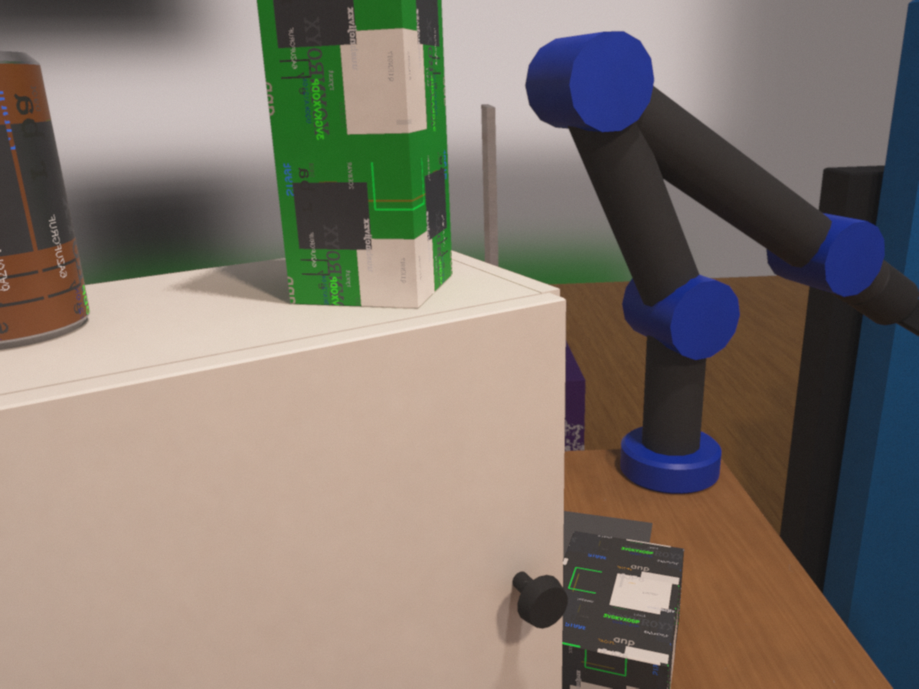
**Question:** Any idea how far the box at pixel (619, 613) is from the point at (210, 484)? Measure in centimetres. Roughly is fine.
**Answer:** 32 cm

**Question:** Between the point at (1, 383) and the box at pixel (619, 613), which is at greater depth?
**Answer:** the box at pixel (619, 613)

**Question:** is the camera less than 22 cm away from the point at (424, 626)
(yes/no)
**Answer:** no

